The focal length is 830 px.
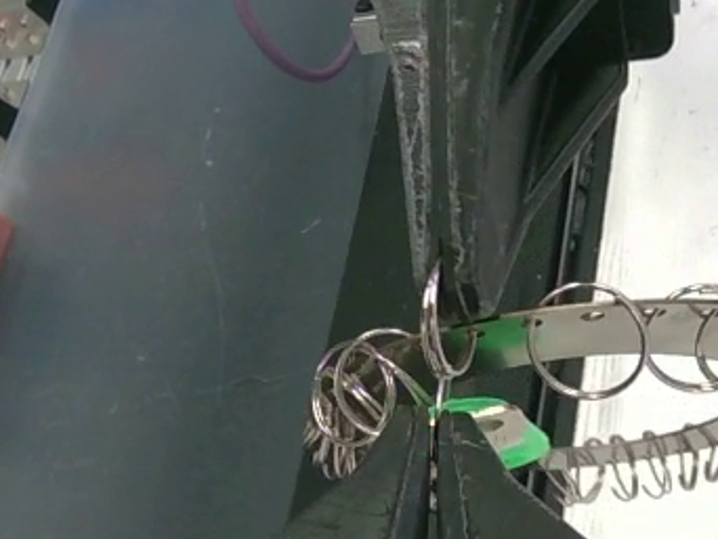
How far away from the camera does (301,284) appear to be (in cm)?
53.3

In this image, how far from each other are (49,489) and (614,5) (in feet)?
1.687

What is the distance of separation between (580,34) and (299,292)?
0.366 m

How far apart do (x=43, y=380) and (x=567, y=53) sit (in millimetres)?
526

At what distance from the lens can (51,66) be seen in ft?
2.525

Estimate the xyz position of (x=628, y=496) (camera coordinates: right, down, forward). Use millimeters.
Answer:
(129, 109, 379)

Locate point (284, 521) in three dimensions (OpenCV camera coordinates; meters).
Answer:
(-0.042, 0.144, 0.469)

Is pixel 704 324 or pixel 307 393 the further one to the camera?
pixel 307 393

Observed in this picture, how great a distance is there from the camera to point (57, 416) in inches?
23.31

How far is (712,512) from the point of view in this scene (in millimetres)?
359

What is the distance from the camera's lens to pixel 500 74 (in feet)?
0.479

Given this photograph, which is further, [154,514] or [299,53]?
[299,53]

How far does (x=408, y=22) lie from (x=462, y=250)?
0.135ft

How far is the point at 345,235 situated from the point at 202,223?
0.400 feet

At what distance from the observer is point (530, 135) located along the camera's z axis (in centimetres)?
16.7

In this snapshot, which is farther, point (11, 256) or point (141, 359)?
point (11, 256)

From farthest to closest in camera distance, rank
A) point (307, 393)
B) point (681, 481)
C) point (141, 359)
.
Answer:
point (141, 359)
point (307, 393)
point (681, 481)

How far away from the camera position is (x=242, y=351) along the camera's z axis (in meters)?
0.534

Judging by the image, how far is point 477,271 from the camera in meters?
0.143

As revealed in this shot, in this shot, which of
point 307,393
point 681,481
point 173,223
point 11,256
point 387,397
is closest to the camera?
point 387,397

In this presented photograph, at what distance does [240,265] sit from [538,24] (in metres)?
0.418

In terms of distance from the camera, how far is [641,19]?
0.181 metres

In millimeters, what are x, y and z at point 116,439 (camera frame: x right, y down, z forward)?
(-158, 113, 557)
